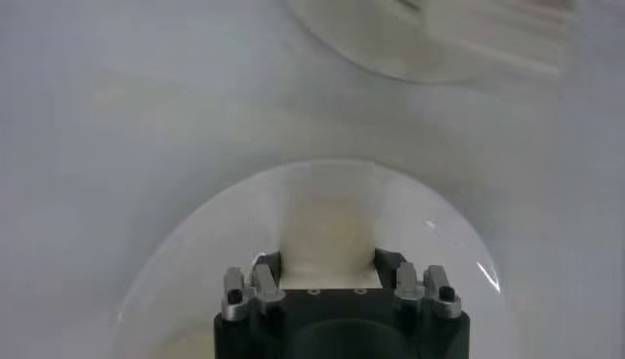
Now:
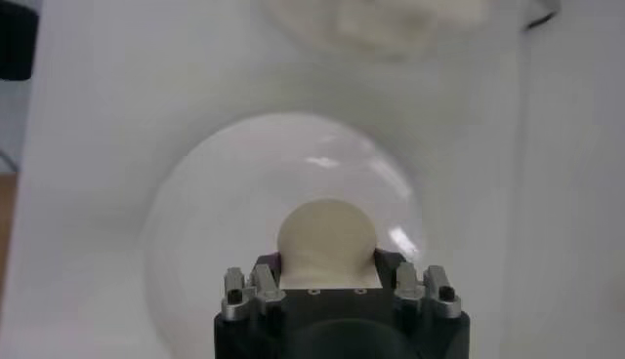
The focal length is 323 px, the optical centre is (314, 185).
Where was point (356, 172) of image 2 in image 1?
[421, 235]
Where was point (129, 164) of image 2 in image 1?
[99, 230]
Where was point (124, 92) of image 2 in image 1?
[97, 127]
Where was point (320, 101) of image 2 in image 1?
[369, 136]
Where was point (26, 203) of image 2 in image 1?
out of view
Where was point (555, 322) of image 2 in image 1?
out of view
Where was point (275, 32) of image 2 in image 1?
[308, 43]
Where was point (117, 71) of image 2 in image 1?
[88, 98]
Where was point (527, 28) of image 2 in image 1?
out of view
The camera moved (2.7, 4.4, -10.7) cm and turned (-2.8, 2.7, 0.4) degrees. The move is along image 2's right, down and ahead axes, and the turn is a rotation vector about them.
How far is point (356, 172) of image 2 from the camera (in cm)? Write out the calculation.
In image 1: (421, 235)
Lens distortion: small
Without the rotation = (421, 235) rotated by (2.8, -2.7, -0.4) degrees = (404, 218)
Disparity in x = 404 - 356 = 48 px
Pixels from centre = 404 - 314 = 90 px
Depth = (focal length * move right - pixels from centre * move ahead) / disparity = (323 * 2.7 - 90 * (-10.7)) / 48 = (872.1 - (-963)) / 48 = 1835.1 / 48 = 38.2 cm
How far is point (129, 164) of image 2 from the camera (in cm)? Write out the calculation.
In image 1: (99, 230)
Lens distortion: small
Without the rotation = (99, 230) rotated by (2.8, -2.7, -0.4) degrees = (78, 217)
Disparity in y = 217 - 164 = 53 px
Pixels from centre = 217 - 185 = 32 px
Depth = (focal length * move down - pixels from centre * move ahead) / disparity = (323 * 4.4 - 32 * (-10.7)) / 53 = (1421.2 - (-342.4)) / 53 = 1763.6 / 53 = 33.3 cm
